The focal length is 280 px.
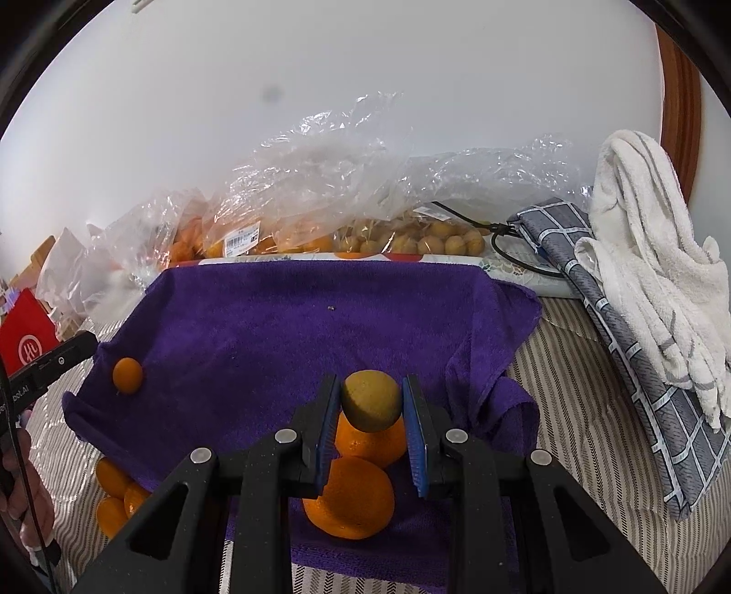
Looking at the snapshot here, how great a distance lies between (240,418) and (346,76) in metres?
0.36

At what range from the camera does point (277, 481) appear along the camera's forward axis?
5.8 centimetres

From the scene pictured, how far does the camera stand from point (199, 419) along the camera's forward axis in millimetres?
163

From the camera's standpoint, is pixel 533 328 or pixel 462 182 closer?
pixel 533 328

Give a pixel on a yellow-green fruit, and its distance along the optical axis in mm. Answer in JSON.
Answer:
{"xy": [372, 406], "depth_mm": 106}

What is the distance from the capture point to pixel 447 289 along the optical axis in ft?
0.69

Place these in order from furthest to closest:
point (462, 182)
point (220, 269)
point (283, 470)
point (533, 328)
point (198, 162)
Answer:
point (198, 162) > point (220, 269) > point (462, 182) > point (533, 328) > point (283, 470)

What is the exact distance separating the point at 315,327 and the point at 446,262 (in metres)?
0.12

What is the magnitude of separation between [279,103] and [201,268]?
22.3 centimetres

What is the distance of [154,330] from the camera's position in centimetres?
22.8

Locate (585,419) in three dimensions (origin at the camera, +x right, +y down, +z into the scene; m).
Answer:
(0.146, 0.074, 0.139)

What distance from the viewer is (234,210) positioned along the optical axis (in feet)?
0.97

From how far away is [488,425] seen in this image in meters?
0.13

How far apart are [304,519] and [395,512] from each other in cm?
4.8

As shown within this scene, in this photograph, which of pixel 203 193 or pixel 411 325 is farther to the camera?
pixel 203 193

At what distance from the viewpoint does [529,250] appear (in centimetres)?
24.8

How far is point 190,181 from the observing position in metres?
0.34

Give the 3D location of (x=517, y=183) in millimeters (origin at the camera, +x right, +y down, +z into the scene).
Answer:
(133, -115, 211)
